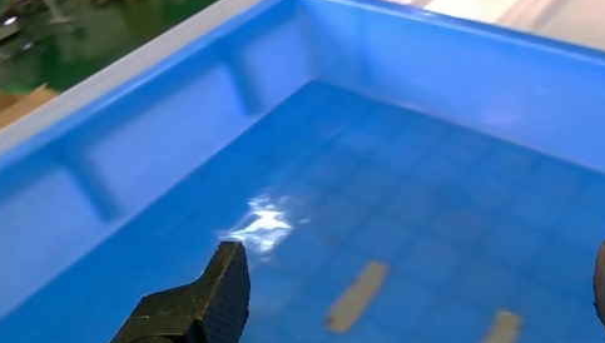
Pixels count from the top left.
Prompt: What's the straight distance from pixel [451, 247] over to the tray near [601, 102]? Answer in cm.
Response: 11.5 cm

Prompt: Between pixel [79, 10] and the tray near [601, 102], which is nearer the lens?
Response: the tray near [601, 102]

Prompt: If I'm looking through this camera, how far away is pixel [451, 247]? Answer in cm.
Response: 27.2 cm

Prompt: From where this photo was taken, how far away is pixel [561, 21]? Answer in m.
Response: 0.443 m

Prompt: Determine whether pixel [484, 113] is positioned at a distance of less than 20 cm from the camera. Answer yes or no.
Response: no

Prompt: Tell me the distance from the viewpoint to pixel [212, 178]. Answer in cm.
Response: 34.9 cm

